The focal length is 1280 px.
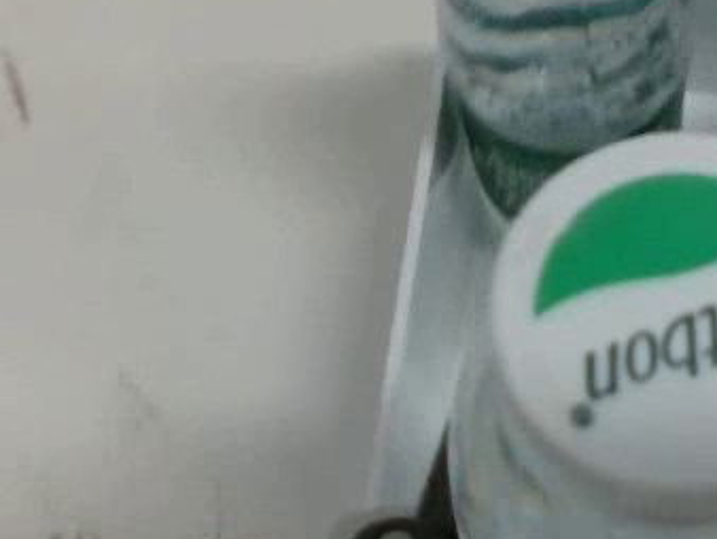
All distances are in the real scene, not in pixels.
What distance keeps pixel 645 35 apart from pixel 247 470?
20.3 centimetres

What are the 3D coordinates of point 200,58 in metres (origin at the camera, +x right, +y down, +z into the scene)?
(-0.056, -0.076, 0.469)

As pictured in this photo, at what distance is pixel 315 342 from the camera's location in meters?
0.424

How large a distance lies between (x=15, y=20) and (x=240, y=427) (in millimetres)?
184

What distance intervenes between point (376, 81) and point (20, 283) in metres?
0.142

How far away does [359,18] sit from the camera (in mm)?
461

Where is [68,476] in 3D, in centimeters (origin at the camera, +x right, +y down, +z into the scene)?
(-9.4, 6.8, 42.5)

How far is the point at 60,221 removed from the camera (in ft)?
1.504

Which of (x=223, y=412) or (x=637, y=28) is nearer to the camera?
(x=637, y=28)

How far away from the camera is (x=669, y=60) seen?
0.962 ft

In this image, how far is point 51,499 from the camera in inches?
16.69

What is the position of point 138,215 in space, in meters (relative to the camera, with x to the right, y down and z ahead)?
(-0.076, -0.019, 0.453)

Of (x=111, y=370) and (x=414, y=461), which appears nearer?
(x=414, y=461)

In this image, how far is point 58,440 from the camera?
0.430 m

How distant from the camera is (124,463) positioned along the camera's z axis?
16.66 inches

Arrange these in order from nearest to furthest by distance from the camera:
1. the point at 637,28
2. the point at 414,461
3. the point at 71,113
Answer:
1. the point at 637,28
2. the point at 414,461
3. the point at 71,113

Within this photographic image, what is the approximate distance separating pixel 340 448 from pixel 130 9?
0.186 meters

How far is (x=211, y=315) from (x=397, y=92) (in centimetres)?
10.1

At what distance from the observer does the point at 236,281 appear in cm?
43.7

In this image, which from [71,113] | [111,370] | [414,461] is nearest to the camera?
[414,461]

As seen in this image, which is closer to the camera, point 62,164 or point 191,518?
point 191,518

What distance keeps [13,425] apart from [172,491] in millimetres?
61

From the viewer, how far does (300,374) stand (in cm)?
42.1
